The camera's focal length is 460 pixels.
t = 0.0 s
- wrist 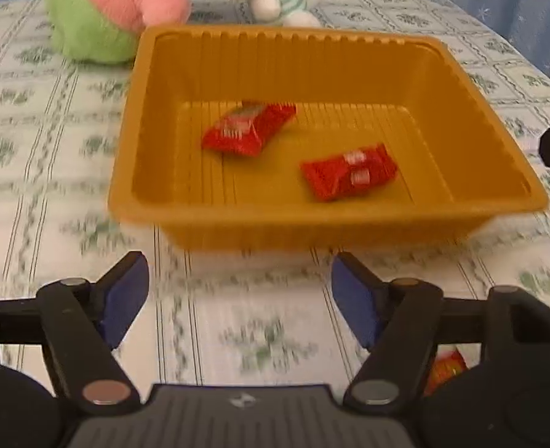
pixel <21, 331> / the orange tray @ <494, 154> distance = 31 centimeters
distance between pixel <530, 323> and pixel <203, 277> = 22 centimeters
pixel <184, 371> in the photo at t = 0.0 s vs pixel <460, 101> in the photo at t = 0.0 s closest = pixel <184, 371> in the photo at t = 0.0 s
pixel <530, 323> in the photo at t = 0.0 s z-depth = 8 centimeters
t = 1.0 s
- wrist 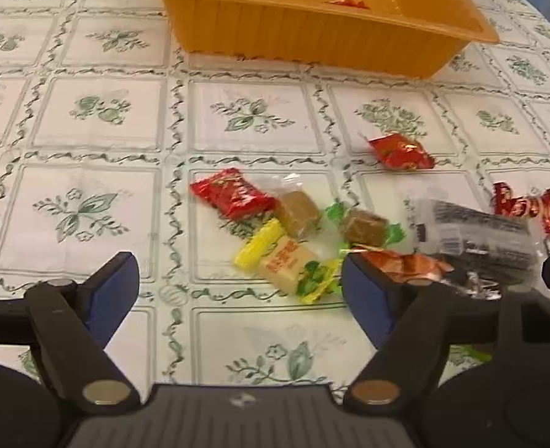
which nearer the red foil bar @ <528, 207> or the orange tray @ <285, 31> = the red foil bar
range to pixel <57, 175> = 24 centimeters
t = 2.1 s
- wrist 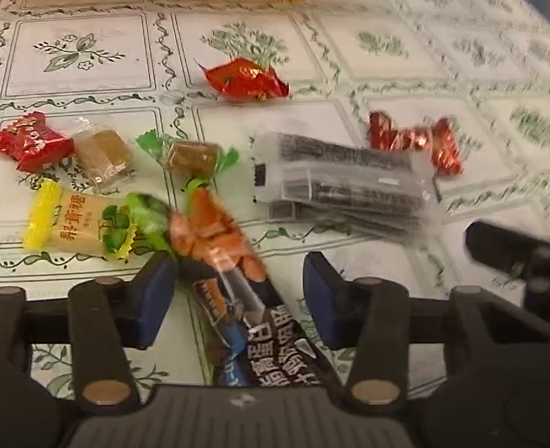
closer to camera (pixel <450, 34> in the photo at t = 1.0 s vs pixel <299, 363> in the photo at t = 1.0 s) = pixel <299, 363> in the photo at t = 1.0 s
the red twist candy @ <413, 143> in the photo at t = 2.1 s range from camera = 22 centimeters
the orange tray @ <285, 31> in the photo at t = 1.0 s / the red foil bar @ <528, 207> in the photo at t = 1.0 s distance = 20 centimeters
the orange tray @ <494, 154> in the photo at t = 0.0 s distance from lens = 31 centimeters
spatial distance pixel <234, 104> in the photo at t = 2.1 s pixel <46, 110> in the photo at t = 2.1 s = 10 centimeters
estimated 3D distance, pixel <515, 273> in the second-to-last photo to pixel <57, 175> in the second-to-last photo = 26 centimeters
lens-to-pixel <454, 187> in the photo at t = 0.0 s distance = 34 centimeters
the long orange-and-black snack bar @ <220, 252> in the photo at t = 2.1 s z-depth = 15 centimeters
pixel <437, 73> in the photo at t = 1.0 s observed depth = 36 centimeters
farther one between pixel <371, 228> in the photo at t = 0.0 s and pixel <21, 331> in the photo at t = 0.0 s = pixel <371, 228> in the photo at t = 0.0 s
